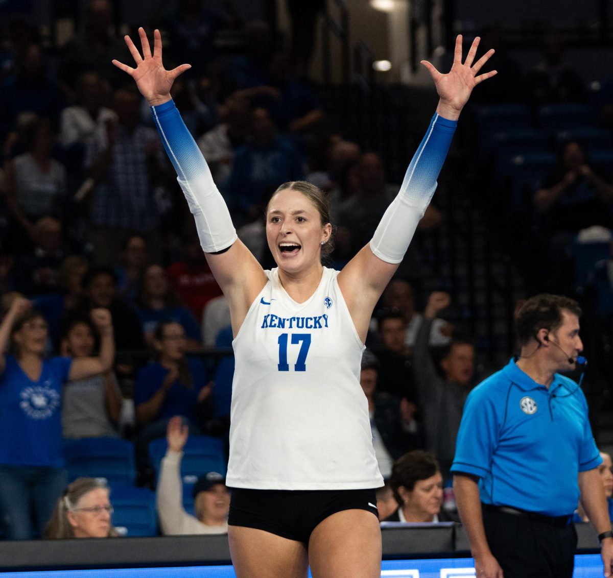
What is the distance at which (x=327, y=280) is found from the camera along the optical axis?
5984mm

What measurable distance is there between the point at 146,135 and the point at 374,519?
1261 cm

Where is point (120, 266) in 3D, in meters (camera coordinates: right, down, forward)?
(-1.46, -0.17, 16.45)

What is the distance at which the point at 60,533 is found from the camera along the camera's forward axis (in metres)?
10.1

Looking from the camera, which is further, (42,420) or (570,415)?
(42,420)

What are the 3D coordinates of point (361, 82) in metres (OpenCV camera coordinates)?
(0.67, -2.53, 25.70)

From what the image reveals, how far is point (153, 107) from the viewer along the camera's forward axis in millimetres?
5879

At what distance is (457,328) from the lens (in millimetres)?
17734

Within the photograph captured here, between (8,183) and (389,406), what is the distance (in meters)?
5.33

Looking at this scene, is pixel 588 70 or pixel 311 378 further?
pixel 588 70

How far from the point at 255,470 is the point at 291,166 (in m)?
12.7

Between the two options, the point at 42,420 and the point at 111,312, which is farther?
the point at 111,312

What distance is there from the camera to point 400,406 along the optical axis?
12.9 meters

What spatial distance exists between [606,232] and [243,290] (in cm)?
1172

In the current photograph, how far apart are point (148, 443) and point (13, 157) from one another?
596 cm

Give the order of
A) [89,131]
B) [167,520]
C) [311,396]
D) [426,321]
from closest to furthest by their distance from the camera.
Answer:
[311,396] → [167,520] → [426,321] → [89,131]

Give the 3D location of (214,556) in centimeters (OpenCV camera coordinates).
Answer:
(-38, 110, 858)

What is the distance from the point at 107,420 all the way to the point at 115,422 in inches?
4.1

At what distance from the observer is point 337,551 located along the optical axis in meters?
5.36

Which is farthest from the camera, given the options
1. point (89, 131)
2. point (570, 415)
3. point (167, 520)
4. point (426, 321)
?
point (89, 131)

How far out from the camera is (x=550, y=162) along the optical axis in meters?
20.3

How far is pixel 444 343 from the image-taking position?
13.6 meters

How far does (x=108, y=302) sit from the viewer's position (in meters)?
14.2
